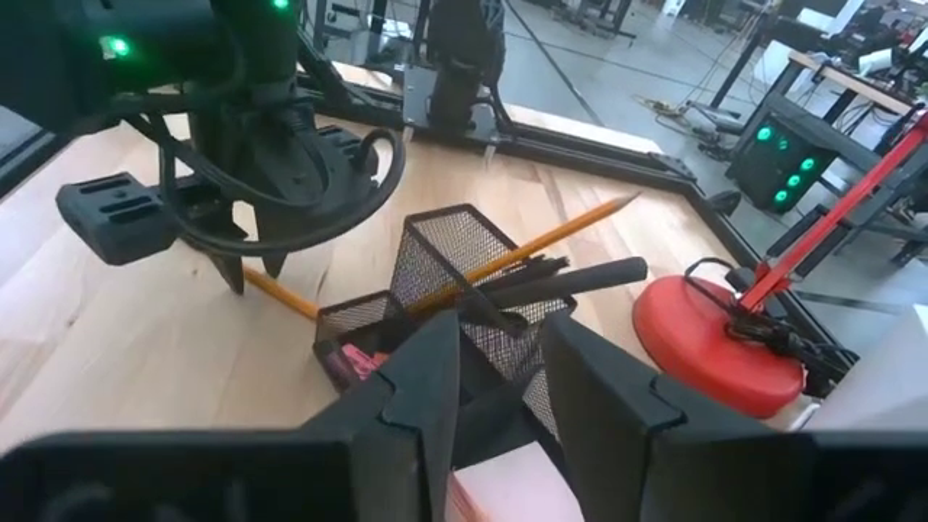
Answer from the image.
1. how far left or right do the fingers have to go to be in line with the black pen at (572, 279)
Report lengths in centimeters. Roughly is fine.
4 cm to the right
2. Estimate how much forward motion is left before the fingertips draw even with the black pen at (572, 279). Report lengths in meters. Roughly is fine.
0.09 m
